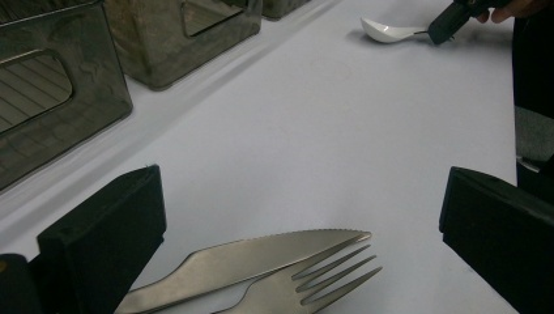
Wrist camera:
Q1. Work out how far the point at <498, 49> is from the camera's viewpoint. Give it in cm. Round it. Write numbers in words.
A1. thirty-five centimetres

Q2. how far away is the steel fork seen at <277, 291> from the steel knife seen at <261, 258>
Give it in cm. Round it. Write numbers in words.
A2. two centimetres

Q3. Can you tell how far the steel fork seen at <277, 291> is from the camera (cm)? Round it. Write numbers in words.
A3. fourteen centimetres

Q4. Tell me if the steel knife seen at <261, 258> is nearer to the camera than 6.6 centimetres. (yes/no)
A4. no

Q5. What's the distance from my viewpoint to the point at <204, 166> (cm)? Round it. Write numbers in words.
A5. eighteen centimetres

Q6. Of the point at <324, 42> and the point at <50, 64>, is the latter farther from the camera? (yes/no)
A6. no

